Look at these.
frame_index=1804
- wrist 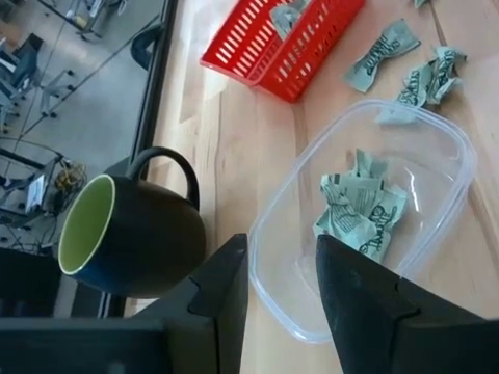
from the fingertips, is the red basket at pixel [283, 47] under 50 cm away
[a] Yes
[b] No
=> a
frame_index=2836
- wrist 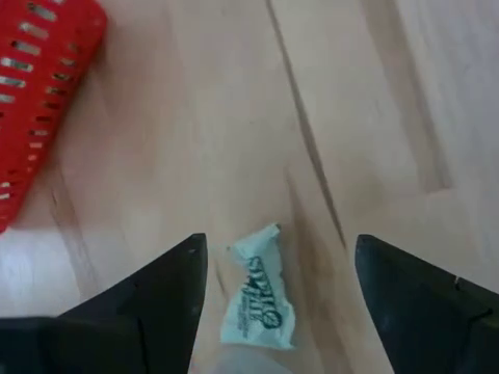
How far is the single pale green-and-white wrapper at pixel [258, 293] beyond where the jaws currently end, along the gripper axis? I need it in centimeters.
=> 1.5 cm
